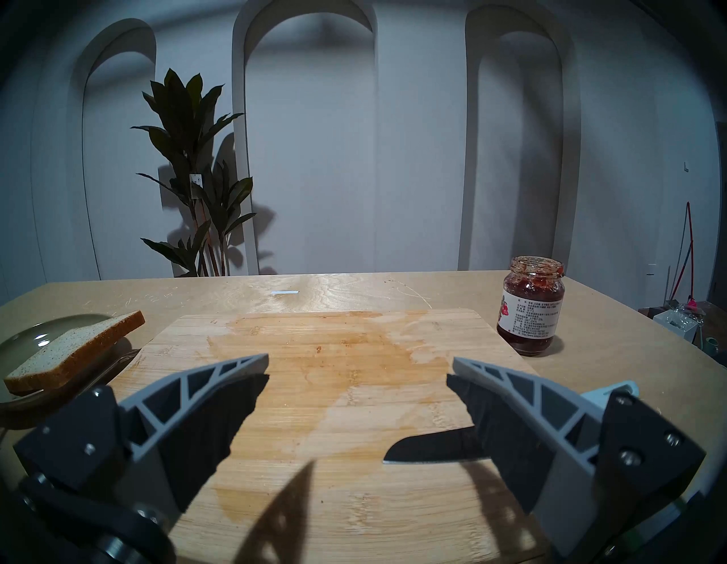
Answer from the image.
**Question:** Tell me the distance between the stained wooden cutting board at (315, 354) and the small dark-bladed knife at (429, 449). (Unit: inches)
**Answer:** about 5.0 inches

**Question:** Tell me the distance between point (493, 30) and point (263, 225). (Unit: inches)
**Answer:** about 77.6 inches

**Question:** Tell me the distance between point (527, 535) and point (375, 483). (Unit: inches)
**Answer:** about 2.9 inches

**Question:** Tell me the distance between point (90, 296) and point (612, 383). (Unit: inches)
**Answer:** about 29.9 inches

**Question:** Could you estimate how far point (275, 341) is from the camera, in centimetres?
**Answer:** about 26.0 centimetres

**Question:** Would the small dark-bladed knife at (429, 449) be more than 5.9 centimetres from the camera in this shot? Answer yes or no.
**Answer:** yes

